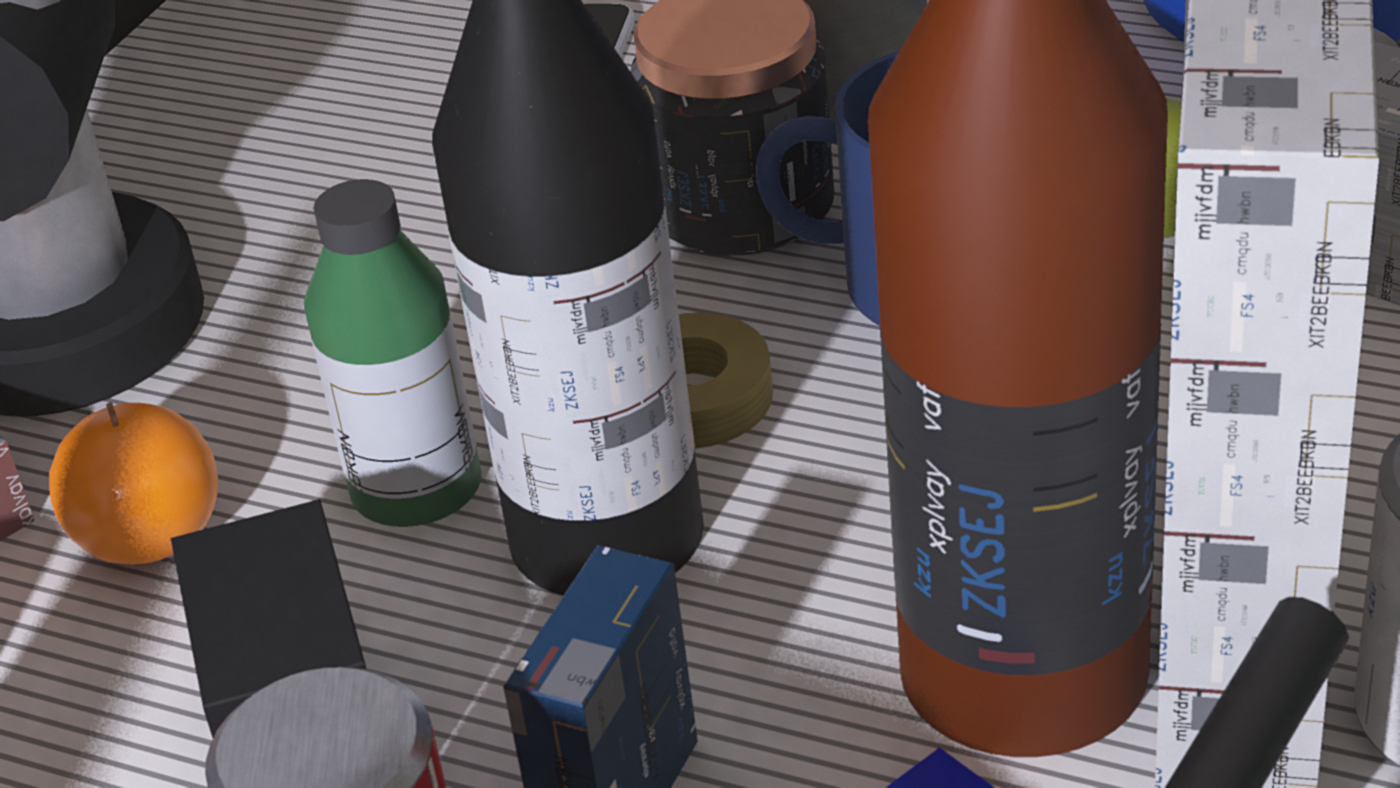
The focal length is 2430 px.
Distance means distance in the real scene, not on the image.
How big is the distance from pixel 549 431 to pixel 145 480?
16.5cm

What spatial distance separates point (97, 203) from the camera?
1.023m

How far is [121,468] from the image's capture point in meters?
0.913

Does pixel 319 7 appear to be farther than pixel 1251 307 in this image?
Yes

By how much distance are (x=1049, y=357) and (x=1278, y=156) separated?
0.119 metres

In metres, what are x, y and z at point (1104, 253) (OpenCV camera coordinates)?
(0.117, -0.041, 0.704)

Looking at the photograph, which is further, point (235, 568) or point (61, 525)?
point (61, 525)

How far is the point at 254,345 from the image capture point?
3.464 ft

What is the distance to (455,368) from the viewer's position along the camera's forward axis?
93.0 cm

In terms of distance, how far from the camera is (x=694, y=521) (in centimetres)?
91.9

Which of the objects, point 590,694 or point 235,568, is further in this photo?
point 235,568

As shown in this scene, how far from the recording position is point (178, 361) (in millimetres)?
1052

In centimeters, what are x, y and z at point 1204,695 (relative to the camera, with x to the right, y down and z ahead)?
(15.6, 9.3, 74.9)

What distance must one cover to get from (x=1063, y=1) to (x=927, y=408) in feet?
0.456

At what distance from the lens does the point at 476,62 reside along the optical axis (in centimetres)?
79.1

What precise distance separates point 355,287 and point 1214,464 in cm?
34.3

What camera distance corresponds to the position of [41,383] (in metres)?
1.016

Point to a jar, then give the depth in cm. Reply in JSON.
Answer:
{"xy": [729, 113], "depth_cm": 102.2}
